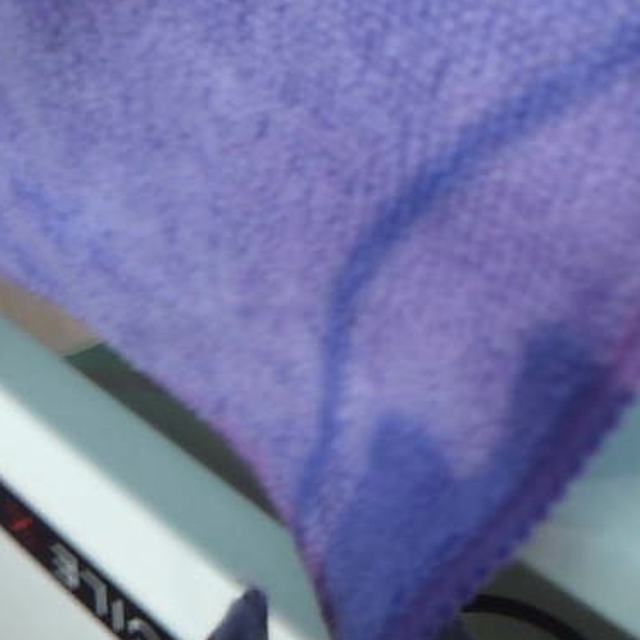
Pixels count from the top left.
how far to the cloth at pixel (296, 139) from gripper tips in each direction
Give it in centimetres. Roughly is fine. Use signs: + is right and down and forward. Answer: (-1, -5, 3)
